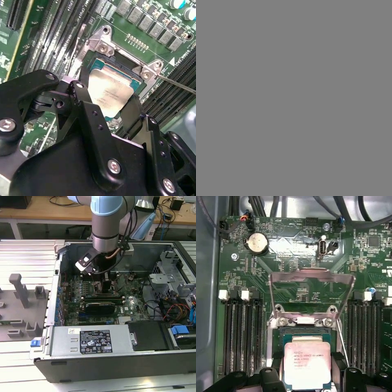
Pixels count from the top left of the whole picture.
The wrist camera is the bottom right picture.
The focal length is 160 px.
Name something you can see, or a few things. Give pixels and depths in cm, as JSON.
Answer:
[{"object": "cpu", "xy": [307, 365], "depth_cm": 14.3}]

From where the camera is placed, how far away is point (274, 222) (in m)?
0.173

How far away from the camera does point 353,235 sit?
17.3cm

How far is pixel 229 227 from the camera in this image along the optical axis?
17.2cm

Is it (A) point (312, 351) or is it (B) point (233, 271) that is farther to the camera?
(B) point (233, 271)

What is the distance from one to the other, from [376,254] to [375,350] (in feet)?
0.334

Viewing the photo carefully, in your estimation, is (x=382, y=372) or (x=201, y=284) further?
(x=201, y=284)

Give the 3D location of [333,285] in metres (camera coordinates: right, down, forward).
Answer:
(0.042, -0.009, 0.170)

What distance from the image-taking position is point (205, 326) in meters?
0.152

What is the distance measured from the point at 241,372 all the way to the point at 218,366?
77 mm

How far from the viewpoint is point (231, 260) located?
17.0 cm

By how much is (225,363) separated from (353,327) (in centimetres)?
13.6

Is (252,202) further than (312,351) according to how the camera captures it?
Yes

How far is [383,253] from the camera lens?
0.563ft

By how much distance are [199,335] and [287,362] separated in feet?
0.266

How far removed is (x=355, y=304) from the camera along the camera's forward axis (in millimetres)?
164

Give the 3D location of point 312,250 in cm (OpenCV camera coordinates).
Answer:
(1.9, -4.6, 17.1)

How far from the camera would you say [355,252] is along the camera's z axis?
172mm
